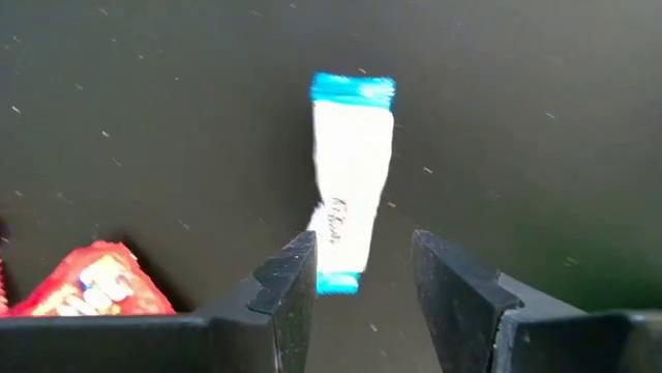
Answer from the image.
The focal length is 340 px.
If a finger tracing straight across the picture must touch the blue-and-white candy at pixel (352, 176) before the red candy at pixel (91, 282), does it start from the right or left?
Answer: Right
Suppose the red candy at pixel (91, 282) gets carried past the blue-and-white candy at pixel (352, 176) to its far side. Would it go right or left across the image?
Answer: Right
